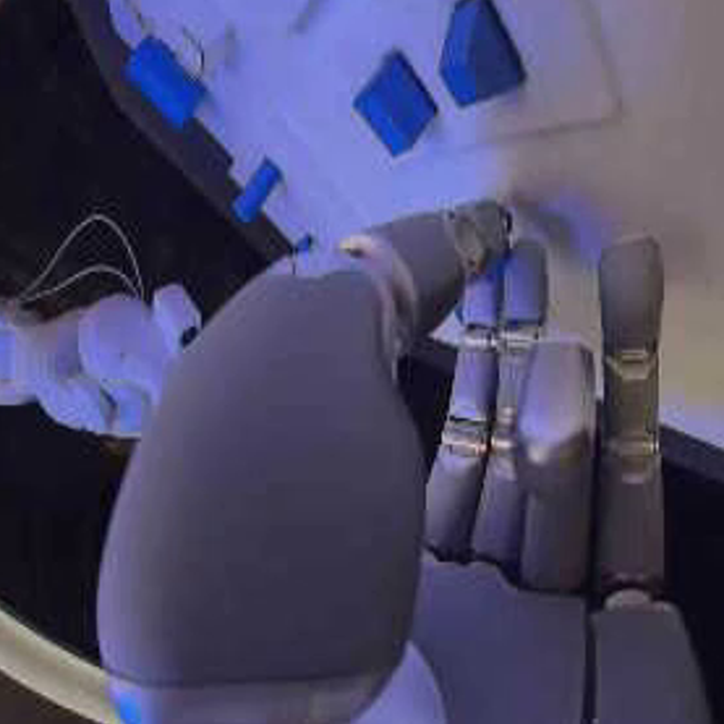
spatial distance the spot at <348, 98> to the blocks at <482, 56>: 84 mm
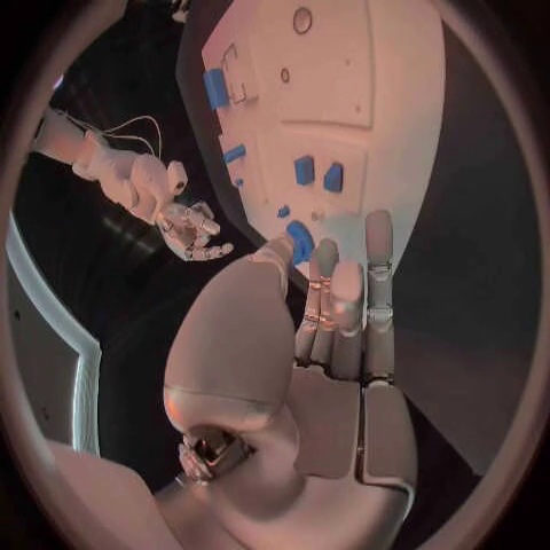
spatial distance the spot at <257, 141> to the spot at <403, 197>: 214 mm
